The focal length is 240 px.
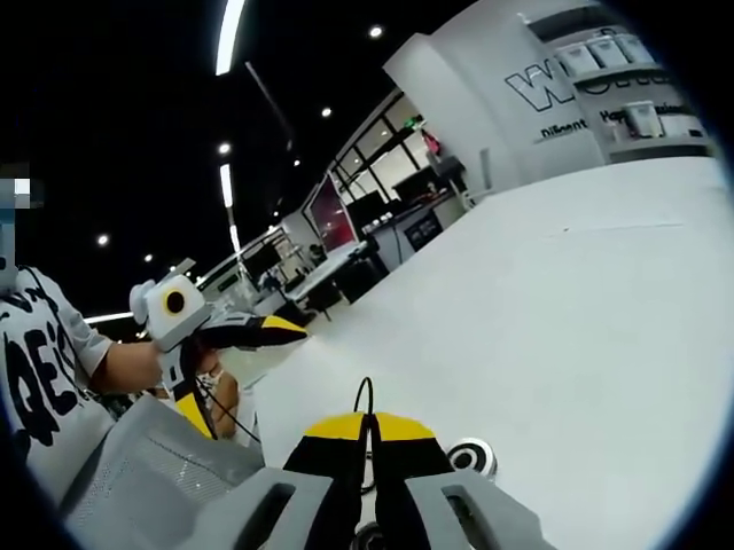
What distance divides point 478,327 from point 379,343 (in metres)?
0.167

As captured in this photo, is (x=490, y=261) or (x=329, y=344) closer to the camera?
(x=490, y=261)

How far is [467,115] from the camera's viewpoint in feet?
5.737

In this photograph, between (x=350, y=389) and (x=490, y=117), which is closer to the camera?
(x=350, y=389)

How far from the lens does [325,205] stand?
2.574ft

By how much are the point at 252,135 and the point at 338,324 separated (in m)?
3.137

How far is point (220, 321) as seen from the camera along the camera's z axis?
0.789ft

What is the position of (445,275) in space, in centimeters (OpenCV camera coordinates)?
(15.4, -3.5, 48.0)

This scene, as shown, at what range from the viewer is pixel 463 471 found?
0.172ft

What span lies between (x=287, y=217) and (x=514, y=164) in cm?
447.5

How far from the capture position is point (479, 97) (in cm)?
155.2

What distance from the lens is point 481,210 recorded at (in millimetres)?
843

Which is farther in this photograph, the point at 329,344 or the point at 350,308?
the point at 350,308

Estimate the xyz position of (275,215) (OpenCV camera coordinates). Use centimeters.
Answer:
(-207.9, -168.1, 484.8)

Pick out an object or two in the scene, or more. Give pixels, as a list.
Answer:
- ring [366, 395]

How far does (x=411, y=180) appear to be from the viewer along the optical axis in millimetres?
3099

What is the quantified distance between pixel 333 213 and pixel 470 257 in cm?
46.1

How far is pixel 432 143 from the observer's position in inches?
86.26
